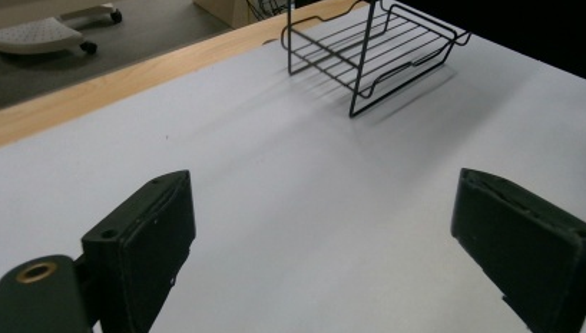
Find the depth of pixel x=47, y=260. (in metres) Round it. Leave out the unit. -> 0.06
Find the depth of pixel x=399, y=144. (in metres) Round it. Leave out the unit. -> 0.33
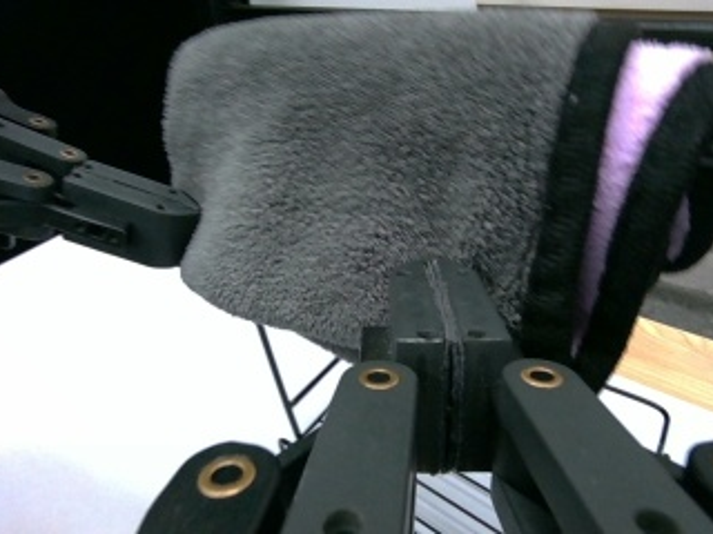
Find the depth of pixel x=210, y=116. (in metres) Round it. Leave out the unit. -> 0.17
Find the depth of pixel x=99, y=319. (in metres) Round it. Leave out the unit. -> 0.50
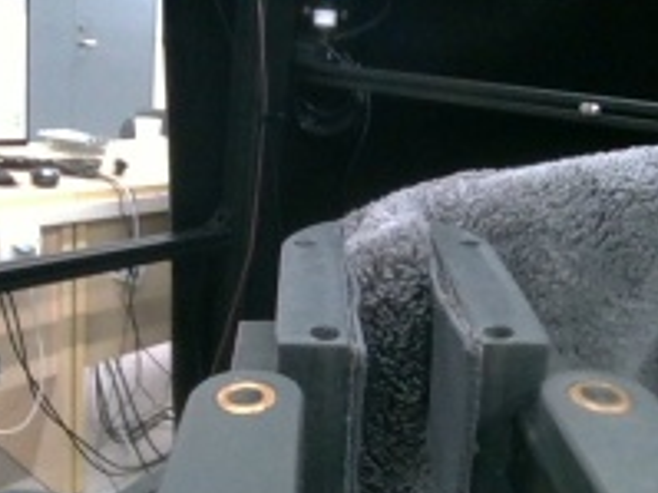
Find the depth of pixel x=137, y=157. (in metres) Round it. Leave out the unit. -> 1.83
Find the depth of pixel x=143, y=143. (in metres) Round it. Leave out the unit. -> 1.99
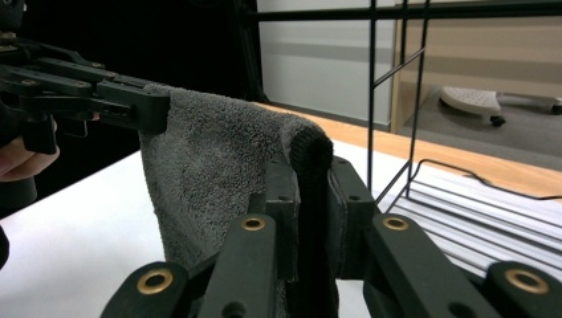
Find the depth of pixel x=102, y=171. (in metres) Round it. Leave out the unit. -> 0.55
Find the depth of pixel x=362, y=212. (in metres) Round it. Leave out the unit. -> 0.08
